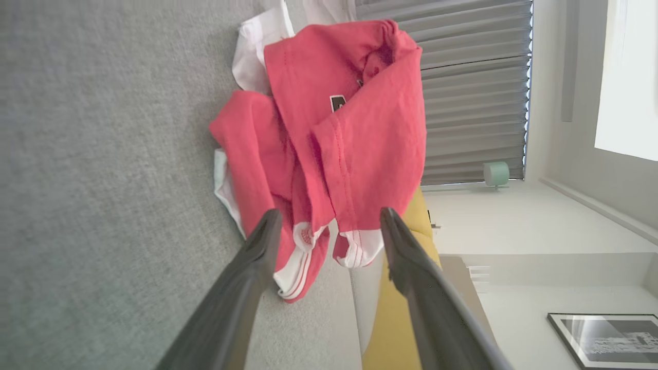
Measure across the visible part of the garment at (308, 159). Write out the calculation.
Actual size ≈ 13.4 cm
Endpoints: (234, 196), (423, 102)
Size in the image = sqrt((423 - 234)^2 + (196 - 102)^2) = 211 px
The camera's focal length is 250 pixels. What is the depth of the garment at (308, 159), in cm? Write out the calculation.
Distance from the camera = focal length * actual size / size in the image = 250 * 13.4 / 211 = 15.9 cm
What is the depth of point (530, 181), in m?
3.239
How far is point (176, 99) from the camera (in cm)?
13.6
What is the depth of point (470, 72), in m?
3.075
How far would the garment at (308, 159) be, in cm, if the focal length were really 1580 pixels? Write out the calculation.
Distance from the camera = focal length * actual size / size in the image = 1580 * 13.4 / 211 = 100.3 cm
